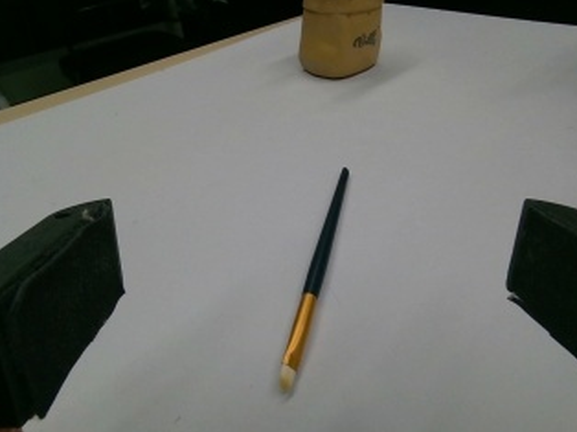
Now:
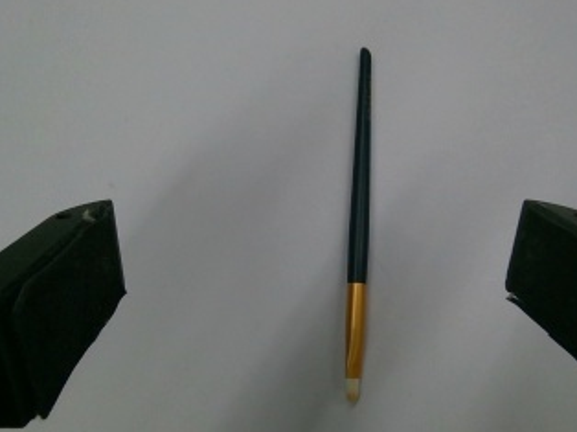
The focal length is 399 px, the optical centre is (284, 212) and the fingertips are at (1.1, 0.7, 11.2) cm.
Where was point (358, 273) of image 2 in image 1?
[312, 286]
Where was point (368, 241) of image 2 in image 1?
[326, 265]
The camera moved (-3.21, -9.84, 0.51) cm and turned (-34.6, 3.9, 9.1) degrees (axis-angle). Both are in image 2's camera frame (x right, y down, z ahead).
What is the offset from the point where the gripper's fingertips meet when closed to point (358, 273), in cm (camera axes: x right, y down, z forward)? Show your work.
Match in image 1: (312, 286)
Lens distortion: small
Without the rotation = (312, 286) rotated by (34.6, -3.9, -9.1) degrees = (277, 31)
Shift in y = 31 − 273 = -242 px
Pixels from centre = 31 − 212 = -181 px
Depth = (focal length × move down − pixels from centre × move ahead) / shift = (399 × (-9.84) − (-181) × 0.51) / (-242) = (-3926.16 − (-92.31)) / (-242) = -3833.85 / (-242) = 15.8 cm
Right of the camera = (x − centre x) × depth / focal length = (358 − 284) × 15.8 / 399 = 2.9 cm
Down from the camera = (y − centre y) × depth / focal length = (273 − 212) × 15.8 / 399 = 2.4 cm
Offset = (right, down, depth) − fingertips = (2.9, 2.4, 15.8) − (1.1, 0.7, 11.2) = (1.8, 1.7, 4.6) cm
Would the fingertips close on that exact spot? no
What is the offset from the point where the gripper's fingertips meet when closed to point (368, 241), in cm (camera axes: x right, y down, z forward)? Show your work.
Match in image 1: (326, 265)
Lens distortion: small
Without the rotation = (326, 265) rotated by (34.6, -3.9, -9.1) degrees = (289, 4)
Shift in y = 4 − 241 = -237 px
Pixels from centre = 4 − 212 = -208 px
Depth = (focal length × move down − pixels from centre × move ahead) / shift = (399 × (-9.84) − (-208) × 0.51) / (-237) = (-3926.16 − (-106.08)) / (-237) = -3820.08 / (-237) = 16.1 cm
Right of the camera = (x − centre x) × depth / focal length = (368 − 284) × 16.1 / 399 = 3.4 cm
Down from the camera = (y − centre y) × depth / focal length = (241 − 212) × 16.1 / 399 = 1.2 cm
Offset = (right, down, depth) − fingertips = (3.4, 1.2, 16.1) − (1.1, 0.7, 11.2) = (2.3, 0.5, 4.9) cm
Would the fingertips close on that exact spot? no
